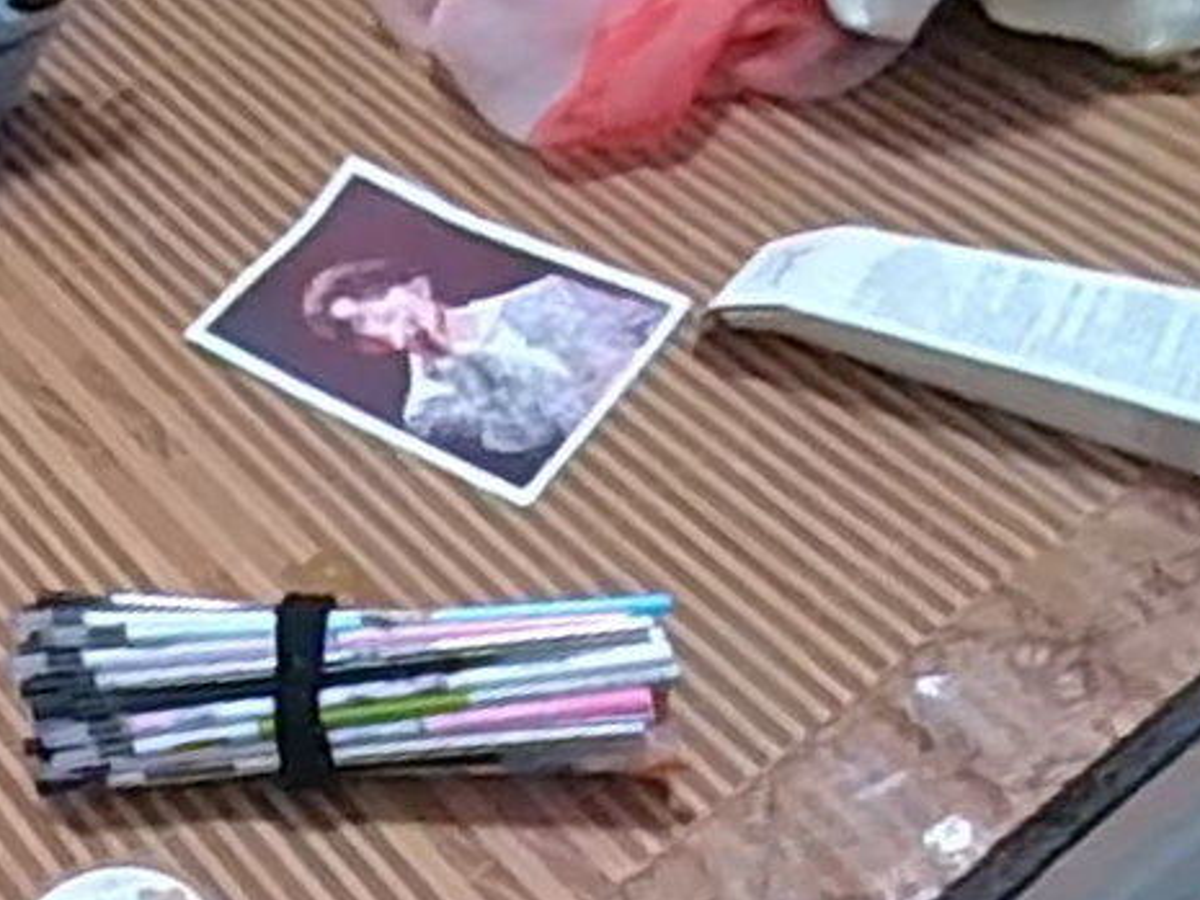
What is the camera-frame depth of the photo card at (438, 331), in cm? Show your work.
Edge pixels: (275, 241), (615, 408)
Physical span across the view ≈ 9.5 cm
Span in the image = √((615 − 275)² + (408 − 241)²) = 379 px
Focal length ≈ 1920 px
Distance from the camera = focal length × physical span ÷ span in the image = 1920 × 9.5 ÷ 379 = 48.1 cm
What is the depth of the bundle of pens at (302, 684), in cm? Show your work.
Edge pixels: (13, 684), (676, 684)
Physical span across the view ≈ 13.7 cm
Span in the image = 676 − 13 = 663 px
Distance from the camera = focal length × physical span ÷ span in the image = 1920 × 13.7 ÷ 663 = 39.7 cm
